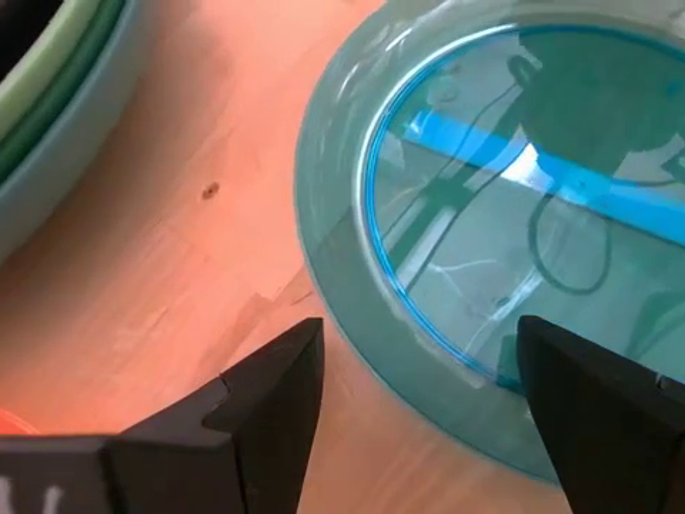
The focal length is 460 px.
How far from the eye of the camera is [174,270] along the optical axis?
13.6 cm

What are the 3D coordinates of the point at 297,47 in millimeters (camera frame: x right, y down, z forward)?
(-15, -73, 164)

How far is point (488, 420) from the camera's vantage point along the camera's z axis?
111 mm

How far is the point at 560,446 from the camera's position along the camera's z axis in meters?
0.08

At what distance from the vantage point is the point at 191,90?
0.16 m

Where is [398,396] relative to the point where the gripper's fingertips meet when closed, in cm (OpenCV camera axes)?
(-0.3, 1.5, 0.9)

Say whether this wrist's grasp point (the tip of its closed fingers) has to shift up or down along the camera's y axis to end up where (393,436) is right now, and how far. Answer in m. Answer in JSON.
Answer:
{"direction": "down", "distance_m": 0.024}

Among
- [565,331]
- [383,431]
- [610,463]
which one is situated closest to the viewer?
[610,463]

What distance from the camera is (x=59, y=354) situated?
13.0 centimetres

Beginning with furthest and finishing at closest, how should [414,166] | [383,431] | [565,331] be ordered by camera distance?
[414,166] > [383,431] > [565,331]

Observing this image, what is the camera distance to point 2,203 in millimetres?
100

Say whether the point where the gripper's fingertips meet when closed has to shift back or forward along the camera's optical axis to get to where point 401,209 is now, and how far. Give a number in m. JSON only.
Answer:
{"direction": "forward", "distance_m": 0.023}

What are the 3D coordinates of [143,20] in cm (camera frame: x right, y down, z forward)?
(-5.4, -6.5, 13.0)

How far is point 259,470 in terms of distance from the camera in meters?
0.07

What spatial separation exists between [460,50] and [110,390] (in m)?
0.14

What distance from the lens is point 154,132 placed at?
0.510 feet

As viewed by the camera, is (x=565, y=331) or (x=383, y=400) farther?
(x=383, y=400)

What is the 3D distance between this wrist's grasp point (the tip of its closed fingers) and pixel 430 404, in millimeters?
18

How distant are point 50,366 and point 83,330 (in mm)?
12

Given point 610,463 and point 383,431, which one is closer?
point 610,463

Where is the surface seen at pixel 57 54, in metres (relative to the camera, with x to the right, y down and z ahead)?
(-0.062, -0.044, 0.105)

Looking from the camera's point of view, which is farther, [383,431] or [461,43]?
[461,43]

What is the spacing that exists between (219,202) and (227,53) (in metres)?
0.06

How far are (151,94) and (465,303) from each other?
12.5cm

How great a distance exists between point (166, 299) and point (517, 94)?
120mm

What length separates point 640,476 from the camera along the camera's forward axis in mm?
60

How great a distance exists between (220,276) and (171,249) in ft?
0.06
